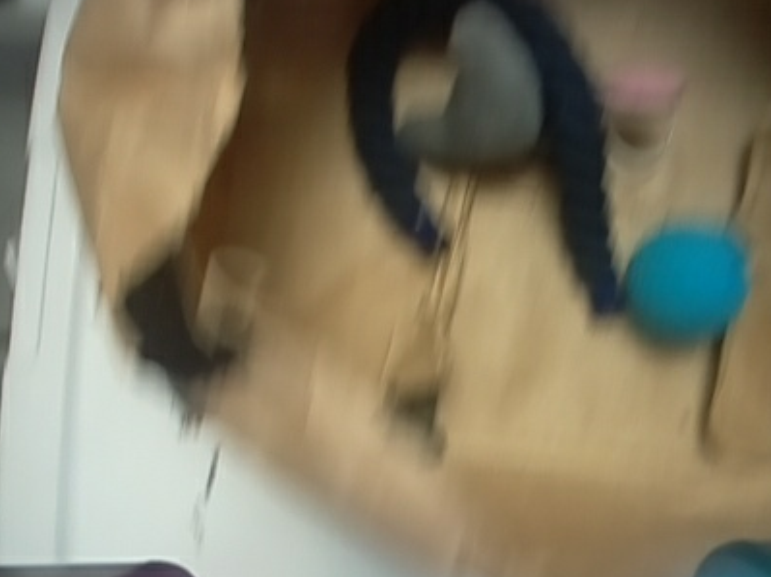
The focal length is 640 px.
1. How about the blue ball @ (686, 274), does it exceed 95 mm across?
no
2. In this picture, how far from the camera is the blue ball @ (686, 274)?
about 8.1 in
